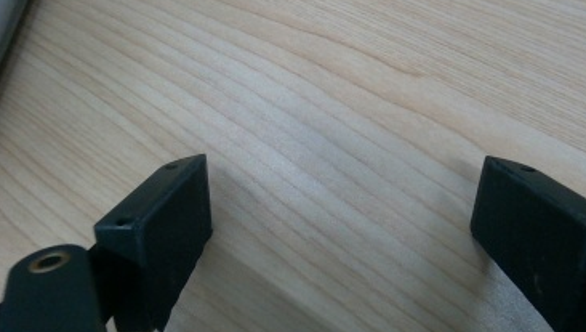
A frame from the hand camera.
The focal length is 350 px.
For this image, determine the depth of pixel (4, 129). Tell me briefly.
That's 12.3cm.

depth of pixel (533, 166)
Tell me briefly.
That's 10.9cm.

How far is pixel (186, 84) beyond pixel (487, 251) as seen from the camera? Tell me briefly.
Roughly 3.6cm.

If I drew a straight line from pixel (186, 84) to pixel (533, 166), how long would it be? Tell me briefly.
~12.3cm

